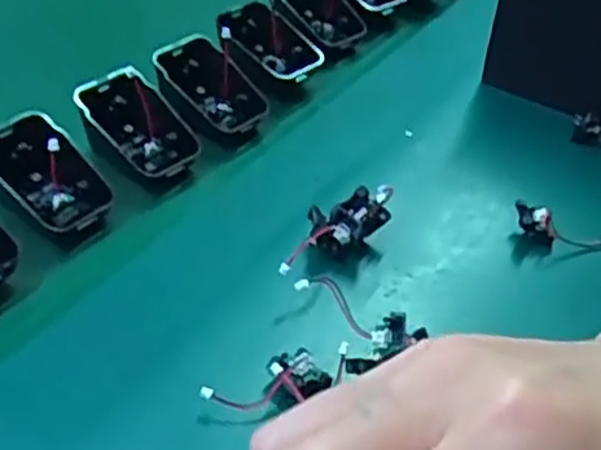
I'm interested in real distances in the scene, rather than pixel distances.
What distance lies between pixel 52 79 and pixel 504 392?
1.112 m

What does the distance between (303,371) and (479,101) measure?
0.256 m

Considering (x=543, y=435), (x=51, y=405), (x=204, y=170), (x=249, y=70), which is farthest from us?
(x=249, y=70)

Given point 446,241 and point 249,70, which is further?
point 249,70

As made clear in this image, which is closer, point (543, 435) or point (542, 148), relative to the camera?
point (543, 435)

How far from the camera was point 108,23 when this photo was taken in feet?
3.662

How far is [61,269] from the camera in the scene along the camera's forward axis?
421mm

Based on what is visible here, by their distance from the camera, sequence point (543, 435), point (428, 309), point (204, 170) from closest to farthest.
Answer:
point (543, 435)
point (428, 309)
point (204, 170)

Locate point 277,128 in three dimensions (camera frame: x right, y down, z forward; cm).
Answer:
(-1.4, -6.2, 52.4)

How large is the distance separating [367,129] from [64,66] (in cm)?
76.5

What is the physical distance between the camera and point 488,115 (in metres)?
0.518

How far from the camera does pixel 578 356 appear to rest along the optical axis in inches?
7.53

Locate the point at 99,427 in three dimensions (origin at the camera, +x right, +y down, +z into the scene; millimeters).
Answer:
(-82, 83, 337)

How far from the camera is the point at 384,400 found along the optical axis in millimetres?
177

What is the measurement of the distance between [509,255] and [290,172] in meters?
0.134

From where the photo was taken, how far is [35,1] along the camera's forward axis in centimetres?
110.8

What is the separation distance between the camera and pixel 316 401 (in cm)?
19.4

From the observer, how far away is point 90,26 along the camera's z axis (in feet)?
3.683

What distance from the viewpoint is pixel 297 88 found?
1.791ft

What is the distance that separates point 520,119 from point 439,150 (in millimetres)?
74

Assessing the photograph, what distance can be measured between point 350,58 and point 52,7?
2.140 ft

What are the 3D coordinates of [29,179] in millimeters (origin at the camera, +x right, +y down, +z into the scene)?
(-143, -24, 438)

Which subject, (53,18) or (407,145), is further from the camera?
(53,18)
